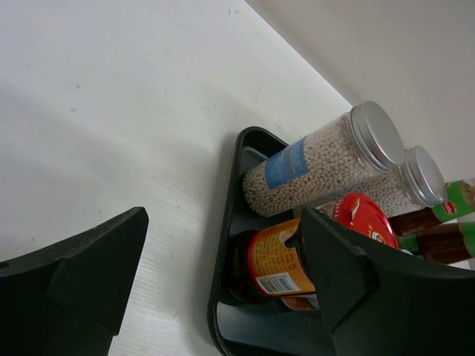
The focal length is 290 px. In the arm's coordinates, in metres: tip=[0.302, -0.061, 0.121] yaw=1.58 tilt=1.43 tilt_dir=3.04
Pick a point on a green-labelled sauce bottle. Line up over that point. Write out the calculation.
Green-labelled sauce bottle: pixel (459, 205)
Going straight down, the gripper lands at: (138, 257)
Error right in the image ≈ 0.256 m
Error up in the image ≈ 0.061 m
Image right, in the arm's axes = (cos(yaw), sin(yaw)) = (cos(1.58), sin(1.58)) = (-0.009, 1.000)
Image up, in the arm's axes = (-sin(yaw), cos(yaw)) = (-1.000, -0.009)
Move = error right × image right + error up × image up = 0.256 × (-0.009, 1.000) + 0.061 × (-1.000, -0.009) = (-0.063, 0.255) m
Goal = tip + move = (0.302, -0.061) + (-0.063, 0.255) = (0.239, 0.194) m
Distance to move = √((-0.063)² + 0.255²) = 0.263 m
Lined up already (within 0.02 m)? 0.263 ≥ 0.02, so no
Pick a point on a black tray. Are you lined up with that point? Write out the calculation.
Black tray: pixel (249, 330)
Going straight down, the gripper lands at: (138, 257)
Error right in the image ≈ 0.112 m
Error up in the image ≈ -0.048 m
Image right, in the arm's axes = (cos(yaw), sin(yaw)) = (cos(1.58), sin(1.58)) = (-0.009, 1.000)
Image up, in the arm's axes = (-sin(yaw), cos(yaw)) = (-1.000, -0.009)
Move = error right × image right + error up × image up = 0.112 × (-0.009, 1.000) + (-0.048) × (-1.000, -0.009) = (0.047, 0.112) m
Goal = tip + move = (0.302, -0.061) + (0.047, 0.112) = (0.349, 0.051) m
Distance to move = √(0.047² + 0.112²) = 0.121 m
Lined up (within 0.02 m)? 0.121 ≥ 0.02, so no
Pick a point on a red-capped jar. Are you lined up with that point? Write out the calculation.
Red-capped jar: pixel (266, 268)
Going straight down, the gripper lands at: (138, 257)
Error right in the image ≈ 0.077 m
Error up in the image ≈ -0.009 m
Image right, in the arm's axes = (cos(yaw), sin(yaw)) = (cos(1.58), sin(1.58)) = (-0.009, 1.000)
Image up, in the arm's axes = (-sin(yaw), cos(yaw)) = (-1.000, -0.009)
Move = error right × image right + error up × image up = 0.077 × (-0.009, 1.000) + (-0.009) × (-1.000, -0.009) = (0.008, 0.077) m
Goal = tip + move = (0.302, -0.061) + (0.008, 0.077) = (0.310, 0.016) m
Distance to move = √(0.008² + 0.077²) = 0.077 m
Lined up (within 0.02 m)? 0.077 ≥ 0.02, so no
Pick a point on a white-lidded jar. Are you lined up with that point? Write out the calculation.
White-lidded jar: pixel (358, 147)
Going straight down, the gripper lands at: (138, 257)
Error right in the image ≈ 0.101 m
Error up in the image ≈ 0.070 m
Image right, in the arm's axes = (cos(yaw), sin(yaw)) = (cos(1.58), sin(1.58)) = (-0.009, 1.000)
Image up, in the arm's axes = (-sin(yaw), cos(yaw)) = (-1.000, -0.009)
Move = error right × image right + error up × image up = 0.101 × (-0.009, 1.000) + 0.070 × (-1.000, -0.009) = (-0.071, 0.100) m
Goal = tip + move = (0.302, -0.061) + (-0.071, 0.100) = (0.231, 0.039) m
Distance to move = √((-0.071)² + 0.100²) = 0.123 m
Lined up (within 0.02 m)? 0.123 ≥ 0.02, so no
